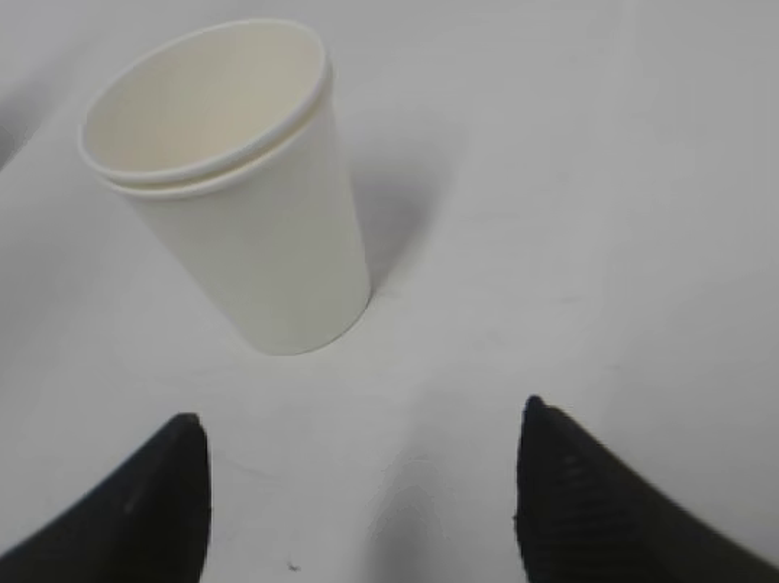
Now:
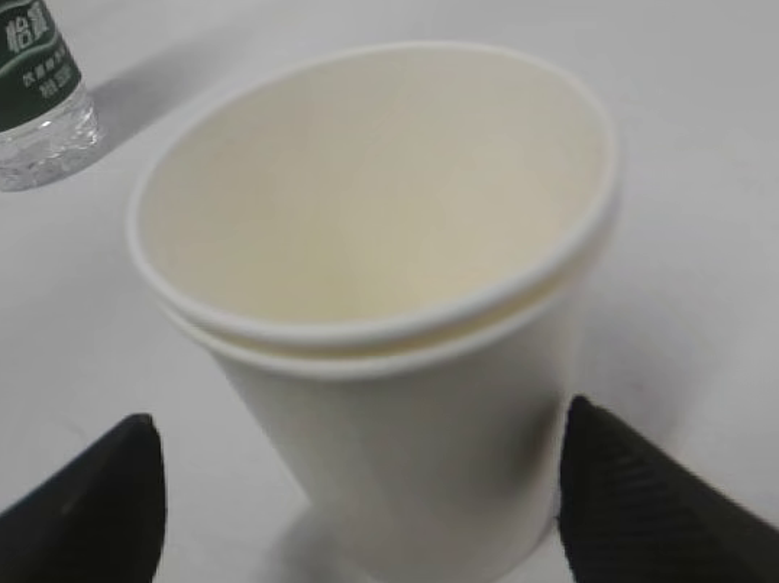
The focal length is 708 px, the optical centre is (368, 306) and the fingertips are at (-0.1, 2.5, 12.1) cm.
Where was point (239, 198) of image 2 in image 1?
[138, 127]
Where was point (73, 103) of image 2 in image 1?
out of view
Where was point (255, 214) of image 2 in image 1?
[151, 135]
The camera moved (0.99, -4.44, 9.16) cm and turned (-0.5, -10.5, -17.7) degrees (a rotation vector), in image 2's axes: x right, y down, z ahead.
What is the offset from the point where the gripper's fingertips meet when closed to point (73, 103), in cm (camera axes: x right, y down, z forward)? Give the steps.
In image 1: out of view, so can't triangulate
Depth: about 28.0 cm
Right of the camera: about -11.5 cm
Down from the camera: about -7.9 cm
From the fingertips = (right, down, depth) - fingertips = (-11.5, -7.9, 28.0) - (-0.1, 2.5, 12.1) = (-11.4, -10.4, 15.9) cm
Between the fingers? no
